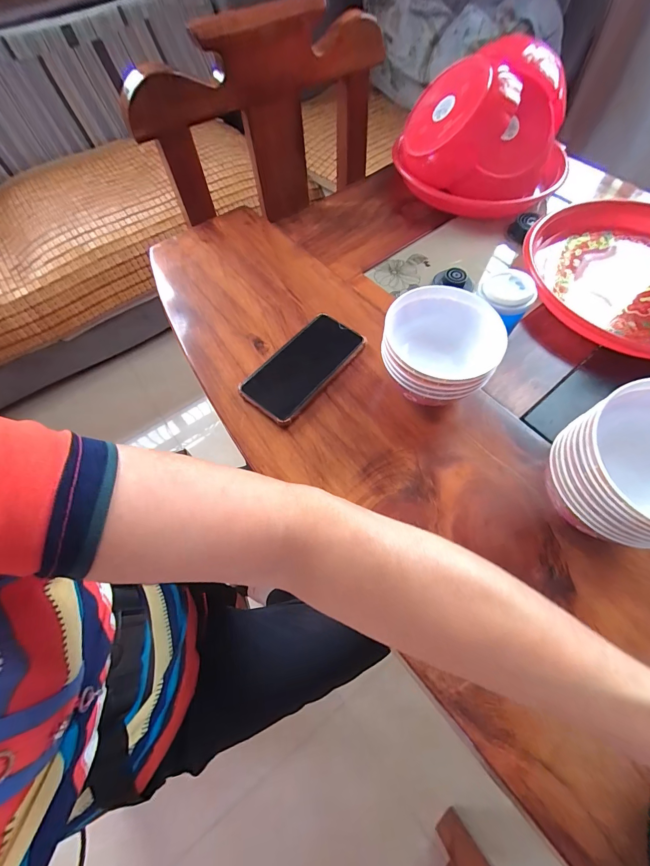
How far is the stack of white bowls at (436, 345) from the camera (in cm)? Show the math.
Edge pixels: (380, 345), (507, 345)
True size across the view ≈ 13.6 cm
Apparent size = 507 - 380 = 127 px
Focal length ≈ 350 px
Depth = focal length * true size / apparent size = 350 * 13.6 / 127 = 37.5 cm
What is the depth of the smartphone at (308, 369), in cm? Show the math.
Edge pixels: (259, 411), (345, 325)
True size across the view ≈ 14.1 cm
Apparent size = sqrt((345 - 259)^2 + (411 - 325)^2) = 122 px
Depth = focal length * true size / apparent size = 350 * 14.1 / 122 = 40.5 cm
